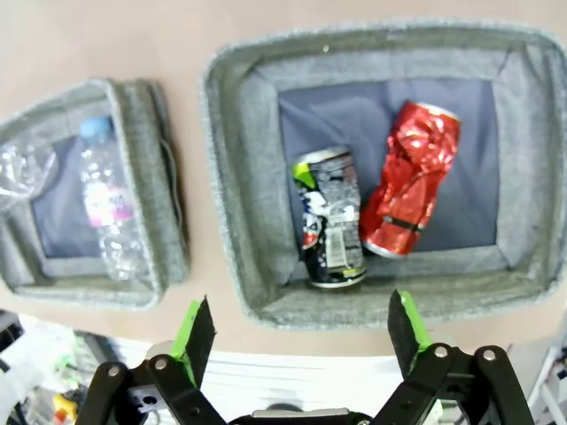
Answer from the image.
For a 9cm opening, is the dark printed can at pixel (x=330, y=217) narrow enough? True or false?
True
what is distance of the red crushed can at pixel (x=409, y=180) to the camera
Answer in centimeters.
Close to 24cm.
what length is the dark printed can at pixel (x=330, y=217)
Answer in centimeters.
around 11cm
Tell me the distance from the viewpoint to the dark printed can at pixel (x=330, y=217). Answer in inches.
About 10in from the camera.
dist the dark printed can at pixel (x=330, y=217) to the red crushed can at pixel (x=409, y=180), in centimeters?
Roughly 7cm in a straight line.
